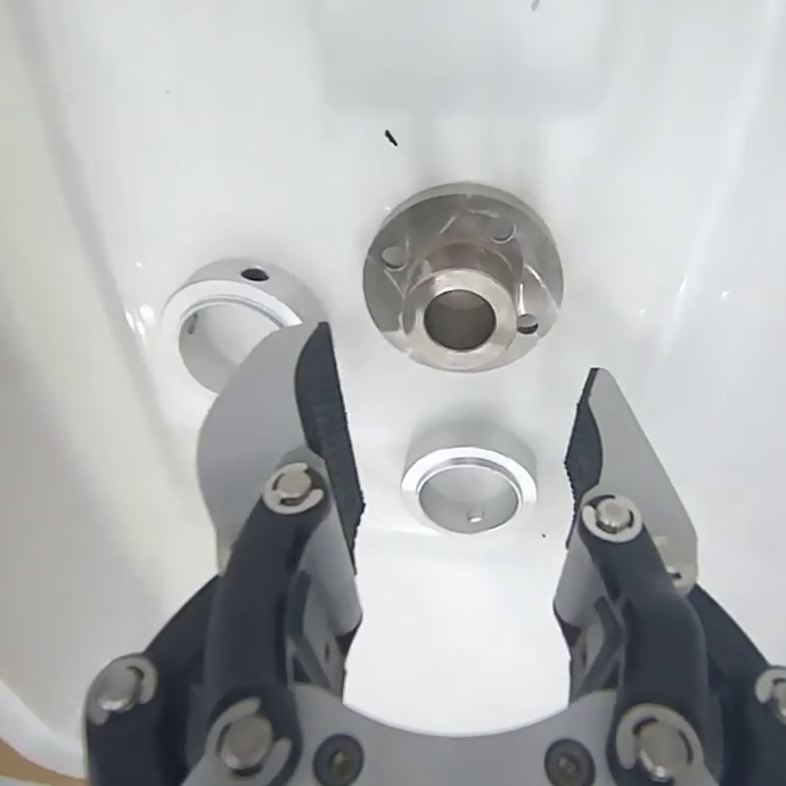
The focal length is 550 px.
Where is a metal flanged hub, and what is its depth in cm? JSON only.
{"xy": [463, 269], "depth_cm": 13.2}
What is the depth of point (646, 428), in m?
0.189
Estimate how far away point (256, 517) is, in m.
0.083
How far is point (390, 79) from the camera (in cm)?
13.0
